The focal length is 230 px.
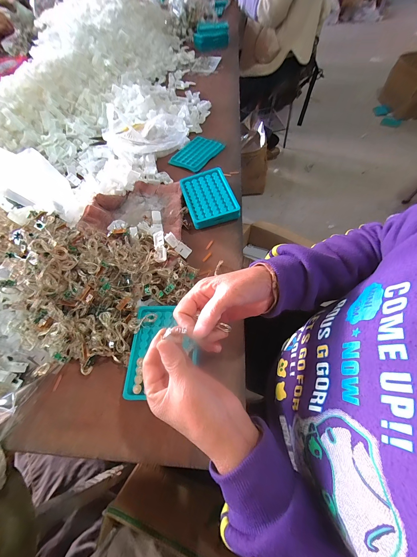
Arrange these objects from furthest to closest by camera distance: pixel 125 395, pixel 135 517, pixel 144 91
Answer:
pixel 144 91 → pixel 135 517 → pixel 125 395

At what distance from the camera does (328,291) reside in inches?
11.57

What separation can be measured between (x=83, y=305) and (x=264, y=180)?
4.556 ft

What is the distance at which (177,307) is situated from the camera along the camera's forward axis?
246 millimetres

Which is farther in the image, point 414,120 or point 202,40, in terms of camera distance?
point 414,120

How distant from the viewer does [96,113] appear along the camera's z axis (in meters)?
0.69

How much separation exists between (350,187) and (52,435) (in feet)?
6.13

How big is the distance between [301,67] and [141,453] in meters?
1.88

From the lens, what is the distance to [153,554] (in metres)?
0.35

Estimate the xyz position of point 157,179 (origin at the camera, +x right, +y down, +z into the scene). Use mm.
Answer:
(-120, -236, 544)

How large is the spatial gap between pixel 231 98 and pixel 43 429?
88.6 centimetres

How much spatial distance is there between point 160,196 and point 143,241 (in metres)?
0.15

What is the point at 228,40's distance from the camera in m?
0.91

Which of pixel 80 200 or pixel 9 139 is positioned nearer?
pixel 80 200

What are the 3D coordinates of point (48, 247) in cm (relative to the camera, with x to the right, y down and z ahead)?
(-21.4, -4.1, 30.5)

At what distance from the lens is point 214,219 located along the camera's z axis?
0.46m

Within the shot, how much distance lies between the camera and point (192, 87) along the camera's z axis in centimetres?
80.2

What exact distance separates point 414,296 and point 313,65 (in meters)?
1.82

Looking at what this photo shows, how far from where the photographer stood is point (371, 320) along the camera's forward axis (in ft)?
0.67

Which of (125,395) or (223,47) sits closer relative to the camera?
(125,395)

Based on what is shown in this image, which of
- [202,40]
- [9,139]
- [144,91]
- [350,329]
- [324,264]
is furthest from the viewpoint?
[202,40]

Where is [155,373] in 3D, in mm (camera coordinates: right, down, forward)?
(-53, 95, 230)

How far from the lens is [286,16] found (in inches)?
40.19
